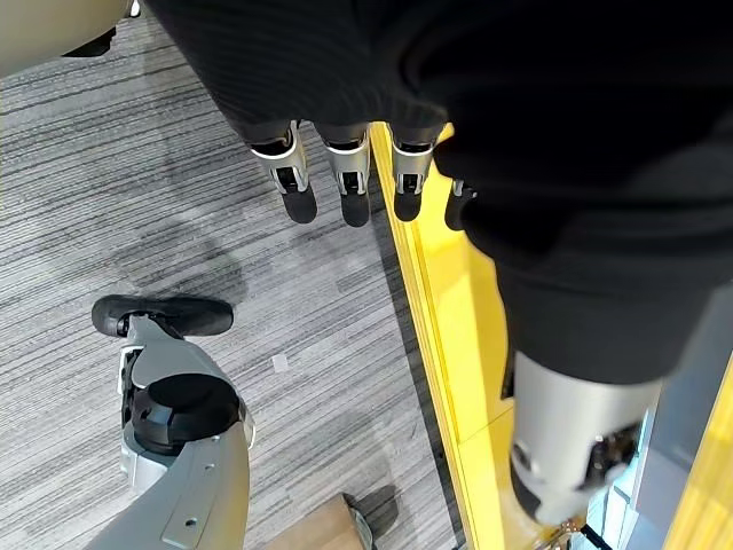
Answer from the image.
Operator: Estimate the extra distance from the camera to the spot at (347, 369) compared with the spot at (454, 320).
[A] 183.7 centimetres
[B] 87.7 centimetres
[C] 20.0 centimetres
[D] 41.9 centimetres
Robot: [C] 20.0 centimetres
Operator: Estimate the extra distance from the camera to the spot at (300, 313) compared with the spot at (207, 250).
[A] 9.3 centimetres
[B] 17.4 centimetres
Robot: [A] 9.3 centimetres
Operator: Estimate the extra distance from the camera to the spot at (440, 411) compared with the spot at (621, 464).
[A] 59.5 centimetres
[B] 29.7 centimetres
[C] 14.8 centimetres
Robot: [A] 59.5 centimetres
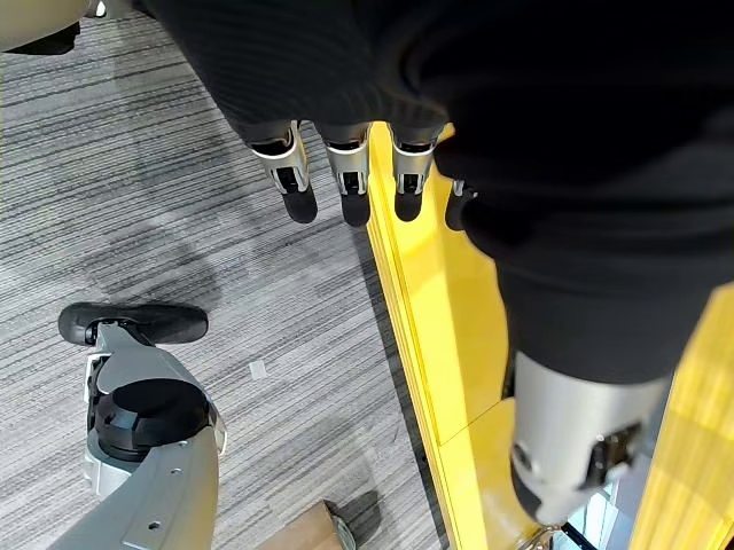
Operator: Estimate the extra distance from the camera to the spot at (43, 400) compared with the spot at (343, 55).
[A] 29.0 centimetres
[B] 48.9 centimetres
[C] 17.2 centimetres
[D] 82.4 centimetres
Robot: [B] 48.9 centimetres
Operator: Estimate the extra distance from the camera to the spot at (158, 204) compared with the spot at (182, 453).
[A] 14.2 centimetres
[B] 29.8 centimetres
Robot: [B] 29.8 centimetres
